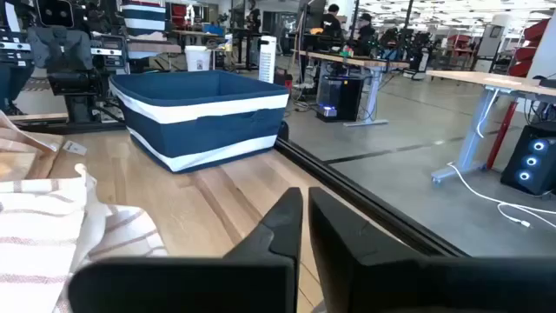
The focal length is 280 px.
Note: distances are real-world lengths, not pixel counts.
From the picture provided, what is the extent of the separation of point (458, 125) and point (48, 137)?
436.8cm

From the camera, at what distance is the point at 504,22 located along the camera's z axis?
13.808 ft

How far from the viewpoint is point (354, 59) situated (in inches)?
131.09

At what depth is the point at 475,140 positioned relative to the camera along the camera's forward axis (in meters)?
2.287

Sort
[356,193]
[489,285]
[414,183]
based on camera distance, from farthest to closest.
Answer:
[414,183] → [356,193] → [489,285]

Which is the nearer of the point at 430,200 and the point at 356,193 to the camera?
the point at 356,193

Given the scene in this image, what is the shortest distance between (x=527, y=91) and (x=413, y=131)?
1795 mm

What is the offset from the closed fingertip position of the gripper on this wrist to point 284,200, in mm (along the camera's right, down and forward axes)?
(-8, -5, -19)

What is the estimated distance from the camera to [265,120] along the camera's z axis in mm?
558

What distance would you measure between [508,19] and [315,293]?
5.654 m

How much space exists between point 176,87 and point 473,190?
2.340 meters

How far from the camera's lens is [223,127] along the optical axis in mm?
501

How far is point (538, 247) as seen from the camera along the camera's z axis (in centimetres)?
158.0

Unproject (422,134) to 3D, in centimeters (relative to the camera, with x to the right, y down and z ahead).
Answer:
(177.8, -28.1, 339.3)

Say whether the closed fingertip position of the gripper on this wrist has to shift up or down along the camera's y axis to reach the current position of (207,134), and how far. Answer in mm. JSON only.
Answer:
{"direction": "up", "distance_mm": 58}

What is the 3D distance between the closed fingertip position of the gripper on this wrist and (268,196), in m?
0.324

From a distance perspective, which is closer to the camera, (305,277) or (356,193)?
(305,277)

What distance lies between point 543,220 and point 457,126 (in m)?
2.177

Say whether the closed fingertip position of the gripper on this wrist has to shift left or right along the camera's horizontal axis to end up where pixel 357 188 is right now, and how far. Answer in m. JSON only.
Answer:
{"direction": "right", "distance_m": 0.119}

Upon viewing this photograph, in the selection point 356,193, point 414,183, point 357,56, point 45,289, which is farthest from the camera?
point 357,56

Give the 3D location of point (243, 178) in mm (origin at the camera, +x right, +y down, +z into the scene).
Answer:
(-54, 36, 480)

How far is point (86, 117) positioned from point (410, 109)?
4.605m

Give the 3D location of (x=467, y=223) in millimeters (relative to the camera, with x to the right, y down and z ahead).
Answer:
(1210, 412, 1758)

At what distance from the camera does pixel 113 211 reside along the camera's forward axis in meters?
0.350

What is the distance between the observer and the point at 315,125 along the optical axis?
3.458 m

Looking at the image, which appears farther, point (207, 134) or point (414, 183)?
point (414, 183)

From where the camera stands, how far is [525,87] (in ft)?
5.627
